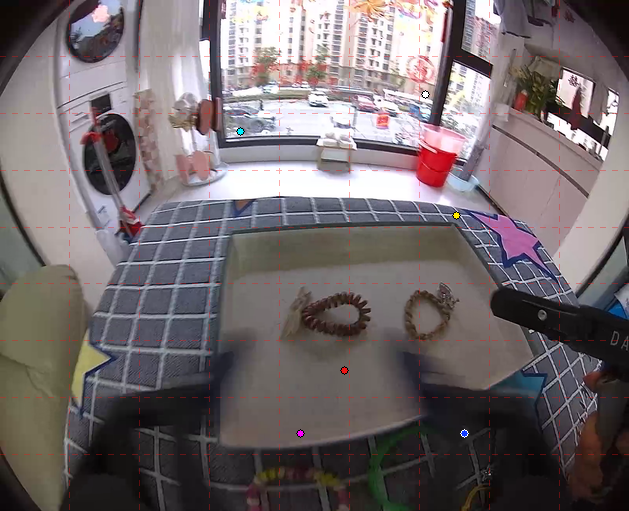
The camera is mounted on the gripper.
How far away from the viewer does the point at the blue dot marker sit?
about 14.3cm
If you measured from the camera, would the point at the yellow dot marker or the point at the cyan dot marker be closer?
the point at the yellow dot marker
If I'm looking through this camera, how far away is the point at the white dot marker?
about 143.1cm
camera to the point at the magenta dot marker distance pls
about 14.7cm
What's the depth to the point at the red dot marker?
about 18.4cm
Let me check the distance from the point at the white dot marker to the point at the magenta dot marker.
about 216.4cm
